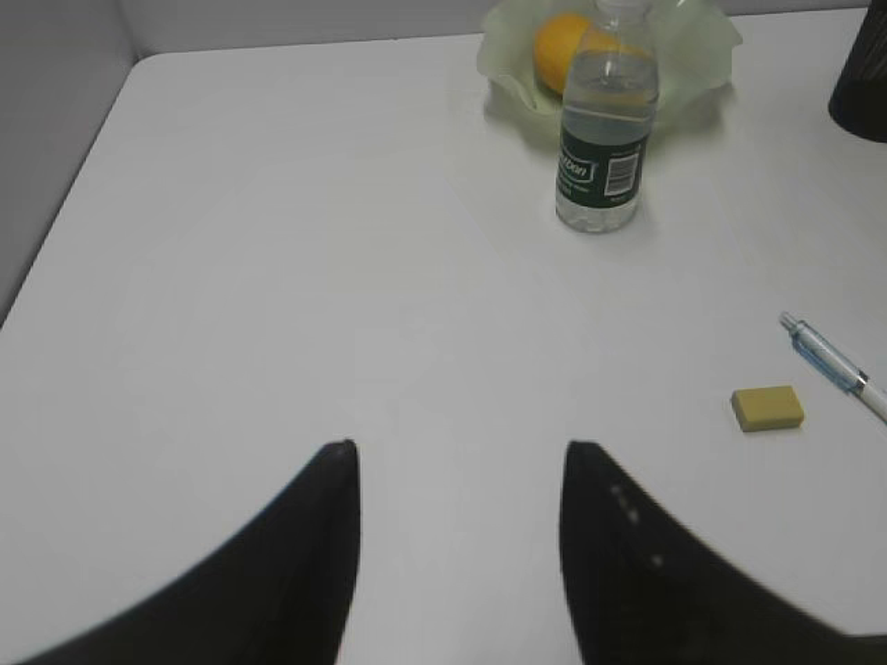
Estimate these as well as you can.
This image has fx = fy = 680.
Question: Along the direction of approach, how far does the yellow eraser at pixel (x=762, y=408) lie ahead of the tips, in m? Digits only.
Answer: 0.236

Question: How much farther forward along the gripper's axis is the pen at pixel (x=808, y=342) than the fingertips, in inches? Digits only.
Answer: 10.9

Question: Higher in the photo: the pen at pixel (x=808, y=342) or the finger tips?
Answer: the pen at pixel (x=808, y=342)

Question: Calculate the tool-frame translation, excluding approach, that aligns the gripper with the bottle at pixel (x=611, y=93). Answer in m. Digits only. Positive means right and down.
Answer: (0.097, -0.049)

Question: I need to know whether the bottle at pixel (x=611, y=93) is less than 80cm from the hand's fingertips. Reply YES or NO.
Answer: YES

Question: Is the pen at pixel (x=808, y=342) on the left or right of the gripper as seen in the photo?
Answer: right

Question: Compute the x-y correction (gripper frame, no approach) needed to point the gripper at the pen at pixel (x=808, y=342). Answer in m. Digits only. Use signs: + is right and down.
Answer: (0.213, 0.090)

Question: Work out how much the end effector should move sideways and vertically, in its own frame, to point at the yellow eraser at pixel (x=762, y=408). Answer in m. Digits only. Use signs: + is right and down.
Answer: (0.172, 0.111)

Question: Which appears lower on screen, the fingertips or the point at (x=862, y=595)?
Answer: the point at (x=862, y=595)

